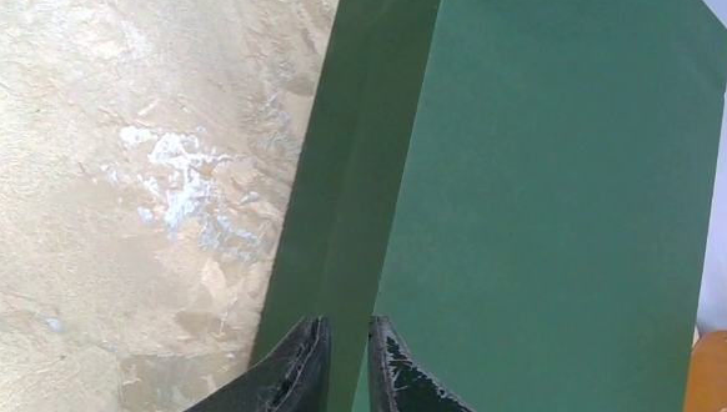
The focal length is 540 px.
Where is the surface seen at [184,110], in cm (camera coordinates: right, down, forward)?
(-7.5, -4.0, 23.0)

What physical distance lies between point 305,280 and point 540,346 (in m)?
0.11

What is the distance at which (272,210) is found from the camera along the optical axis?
0.25 meters

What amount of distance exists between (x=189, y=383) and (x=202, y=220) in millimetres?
72

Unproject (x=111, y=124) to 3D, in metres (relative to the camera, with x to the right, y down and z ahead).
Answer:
(-0.098, -0.032, 0.214)

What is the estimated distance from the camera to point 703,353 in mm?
501

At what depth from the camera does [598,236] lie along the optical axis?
259 millimetres

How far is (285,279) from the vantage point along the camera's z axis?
24.2cm

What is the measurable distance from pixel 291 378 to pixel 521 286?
154mm

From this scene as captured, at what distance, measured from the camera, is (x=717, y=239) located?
0.48 metres

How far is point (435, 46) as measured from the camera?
20.1 cm

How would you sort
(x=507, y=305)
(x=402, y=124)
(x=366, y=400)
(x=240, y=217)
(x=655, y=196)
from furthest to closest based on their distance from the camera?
(x=655, y=196), (x=240, y=217), (x=507, y=305), (x=402, y=124), (x=366, y=400)

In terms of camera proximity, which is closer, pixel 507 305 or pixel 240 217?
pixel 507 305

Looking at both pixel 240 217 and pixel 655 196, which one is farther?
pixel 655 196

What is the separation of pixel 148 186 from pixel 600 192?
20.6 centimetres

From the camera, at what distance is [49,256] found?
202mm

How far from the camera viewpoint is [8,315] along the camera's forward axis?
0.636 feet

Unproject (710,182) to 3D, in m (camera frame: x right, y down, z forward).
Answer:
(0.211, -0.014, 0.322)

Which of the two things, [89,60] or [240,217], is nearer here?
[89,60]

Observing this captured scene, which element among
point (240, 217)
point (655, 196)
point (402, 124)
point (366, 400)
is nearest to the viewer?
point (366, 400)

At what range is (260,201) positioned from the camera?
25.0 centimetres

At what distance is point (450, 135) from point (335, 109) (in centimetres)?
6.3

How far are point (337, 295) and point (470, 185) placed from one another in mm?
67
